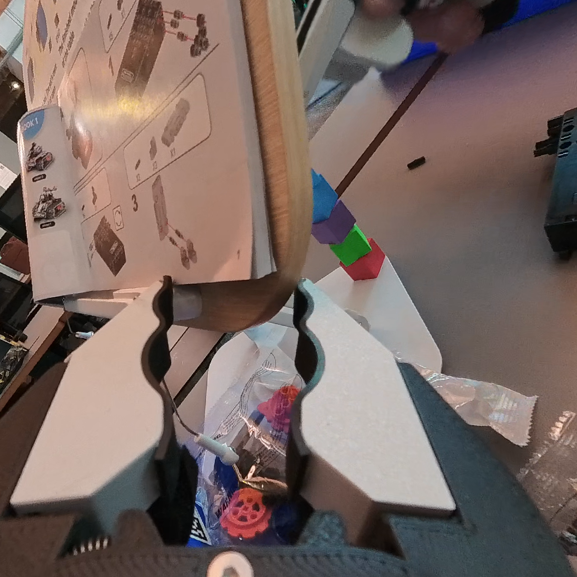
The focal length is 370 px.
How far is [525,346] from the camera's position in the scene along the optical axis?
9.21 inches

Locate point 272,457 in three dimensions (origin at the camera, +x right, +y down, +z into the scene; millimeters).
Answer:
(-13, 126, 262)

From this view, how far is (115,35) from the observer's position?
0.554ft

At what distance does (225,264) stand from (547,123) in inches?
12.85

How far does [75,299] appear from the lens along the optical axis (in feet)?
0.82

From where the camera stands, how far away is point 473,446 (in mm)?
75

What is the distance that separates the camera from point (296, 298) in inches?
5.01

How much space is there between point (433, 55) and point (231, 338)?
0.44 metres

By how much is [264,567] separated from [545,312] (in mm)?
246

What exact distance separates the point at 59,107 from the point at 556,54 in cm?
41.4

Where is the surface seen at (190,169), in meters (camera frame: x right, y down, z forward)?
(-0.036, -0.041, 0.131)

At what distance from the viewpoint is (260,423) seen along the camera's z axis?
11.18 inches

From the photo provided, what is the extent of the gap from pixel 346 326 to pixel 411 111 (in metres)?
0.45

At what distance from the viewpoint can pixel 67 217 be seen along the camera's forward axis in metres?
0.24

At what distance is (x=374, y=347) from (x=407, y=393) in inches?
0.65

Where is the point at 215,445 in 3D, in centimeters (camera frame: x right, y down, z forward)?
(-3.8, 8.1, 17.9)

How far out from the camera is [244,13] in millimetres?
110

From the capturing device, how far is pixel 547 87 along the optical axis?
14.19 inches
